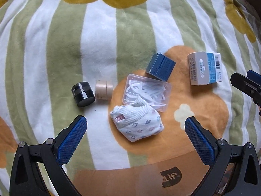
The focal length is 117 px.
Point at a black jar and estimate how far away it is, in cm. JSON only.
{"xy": [83, 94], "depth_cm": 17.6}
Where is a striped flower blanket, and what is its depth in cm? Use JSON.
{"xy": [98, 43], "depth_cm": 19.6}
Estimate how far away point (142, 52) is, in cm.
21.0
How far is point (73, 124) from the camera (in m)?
0.087
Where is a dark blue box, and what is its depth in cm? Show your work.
Location: (160, 67)
Edges: (155, 77), (166, 56)
Size in the image = sqrt((166 - 155)^2 + (77 - 56)^2) = 24 px
Physical size ≈ 4.0 cm
Distance = focal length * physical size / size in the image = 117 * 4.0 / 24 = 19.5 cm
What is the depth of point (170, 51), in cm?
21.7
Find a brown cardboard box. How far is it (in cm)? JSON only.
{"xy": [145, 178], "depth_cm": 14.4}
